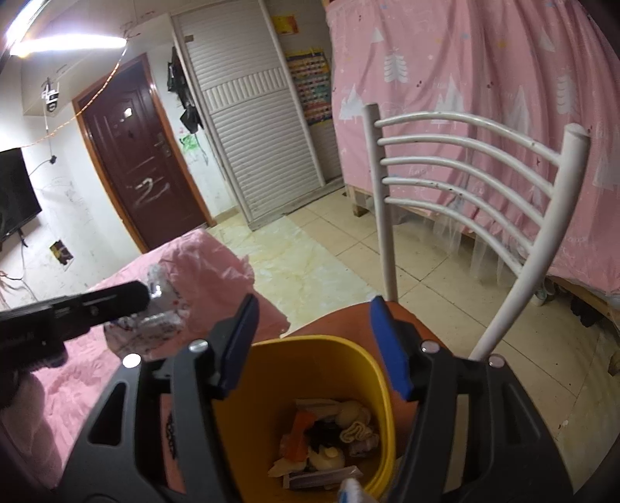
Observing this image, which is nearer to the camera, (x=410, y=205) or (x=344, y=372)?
(x=344, y=372)

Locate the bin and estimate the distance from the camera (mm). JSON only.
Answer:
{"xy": [372, 364], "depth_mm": 215}

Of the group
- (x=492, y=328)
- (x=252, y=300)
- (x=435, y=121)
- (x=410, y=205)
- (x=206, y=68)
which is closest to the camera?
(x=252, y=300)

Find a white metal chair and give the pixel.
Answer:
(465, 174)

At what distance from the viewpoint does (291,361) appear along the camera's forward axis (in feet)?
0.960

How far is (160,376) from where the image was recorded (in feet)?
0.199

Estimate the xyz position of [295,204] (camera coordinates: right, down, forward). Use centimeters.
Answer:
(-15.8, -34.6, 205.6)

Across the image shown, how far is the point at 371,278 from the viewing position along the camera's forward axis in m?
1.197

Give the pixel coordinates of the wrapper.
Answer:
(155, 325)

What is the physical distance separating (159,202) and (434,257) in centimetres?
243.8

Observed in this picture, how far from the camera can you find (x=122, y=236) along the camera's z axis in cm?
190.6

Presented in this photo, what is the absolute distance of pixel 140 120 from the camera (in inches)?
63.58

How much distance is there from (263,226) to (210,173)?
2.766 ft

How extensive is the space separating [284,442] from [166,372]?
1.197ft

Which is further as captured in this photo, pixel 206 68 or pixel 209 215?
pixel 209 215

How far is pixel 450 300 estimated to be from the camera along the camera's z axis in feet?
3.024

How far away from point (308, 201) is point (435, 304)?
145.7cm

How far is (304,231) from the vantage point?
5.756 ft

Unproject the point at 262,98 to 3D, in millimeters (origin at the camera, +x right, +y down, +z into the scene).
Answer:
(-398, -1117, 1559)

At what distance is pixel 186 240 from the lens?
339mm
